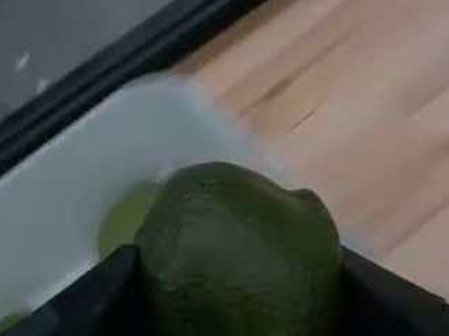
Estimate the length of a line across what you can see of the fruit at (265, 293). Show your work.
Physical span ≈ 3.8 cm
Endpoints: (146, 293), (339, 293)
Apparent span = 339 - 146 = 193 px
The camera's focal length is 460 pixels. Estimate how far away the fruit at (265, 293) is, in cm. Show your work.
Distance from the camera = focal length × physical span / apparent span = 460 × 3.8 / 193 = 9.1 cm
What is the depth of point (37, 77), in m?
1.549
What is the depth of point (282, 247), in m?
0.089
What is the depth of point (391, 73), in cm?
26.7
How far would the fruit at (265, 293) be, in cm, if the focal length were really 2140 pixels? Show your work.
Distance from the camera = focal length × physical span / apparent span = 2140 × 3.8 / 193 = 42.1 cm
